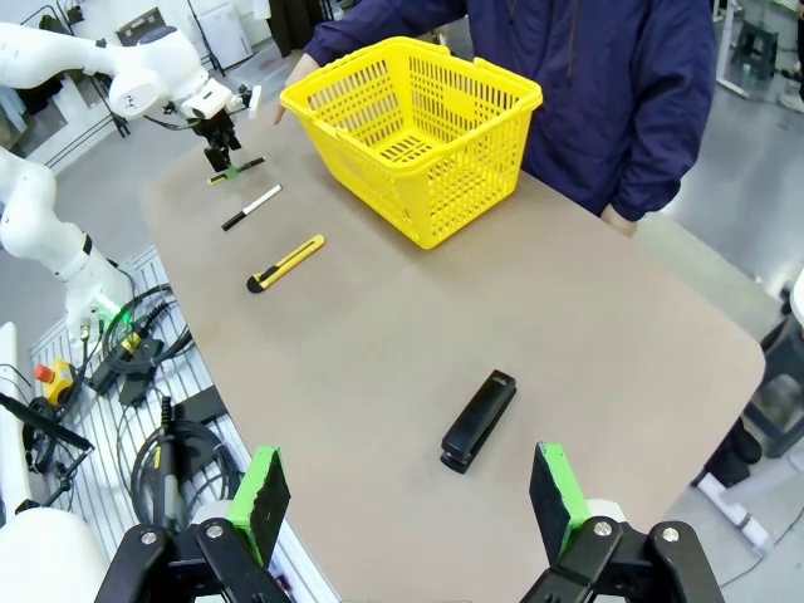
true length of the black stapler: 12.0 cm
closest between the black stapler and the yellow basket: the black stapler
